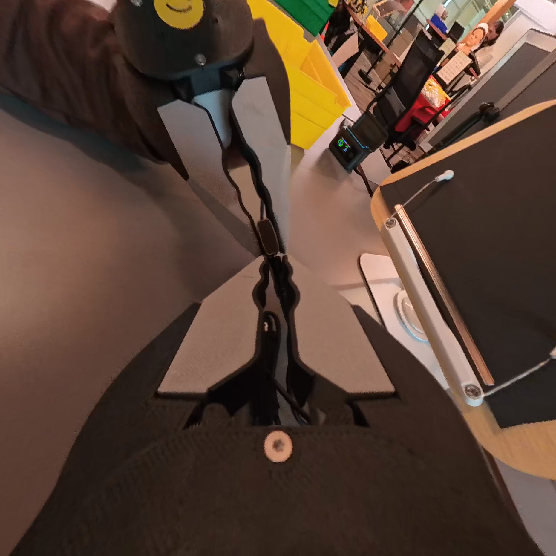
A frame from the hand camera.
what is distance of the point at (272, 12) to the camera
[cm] 42.6 cm
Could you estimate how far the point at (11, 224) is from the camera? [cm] 17.0 cm
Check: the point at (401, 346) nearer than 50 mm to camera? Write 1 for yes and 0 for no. 0
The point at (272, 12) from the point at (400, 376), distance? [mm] 608 mm
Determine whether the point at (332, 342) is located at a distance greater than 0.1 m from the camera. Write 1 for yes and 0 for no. 0
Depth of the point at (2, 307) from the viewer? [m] 0.148 m
